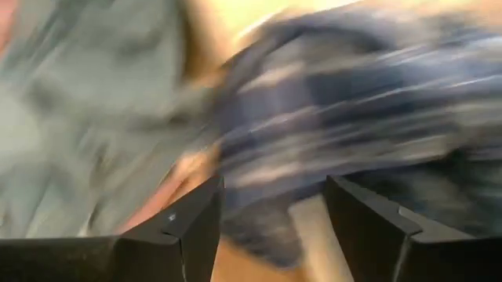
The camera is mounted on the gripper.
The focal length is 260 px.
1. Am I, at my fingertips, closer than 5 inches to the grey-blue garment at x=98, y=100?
Nope
